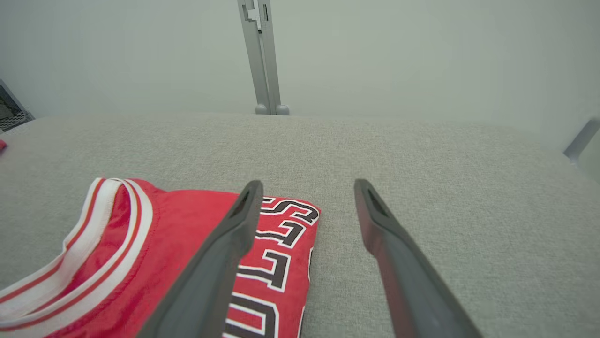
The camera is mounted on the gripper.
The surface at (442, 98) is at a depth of 636 millimeters.
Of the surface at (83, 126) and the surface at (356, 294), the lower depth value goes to the surface at (356, 294).
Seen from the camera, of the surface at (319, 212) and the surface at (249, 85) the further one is the surface at (249, 85).
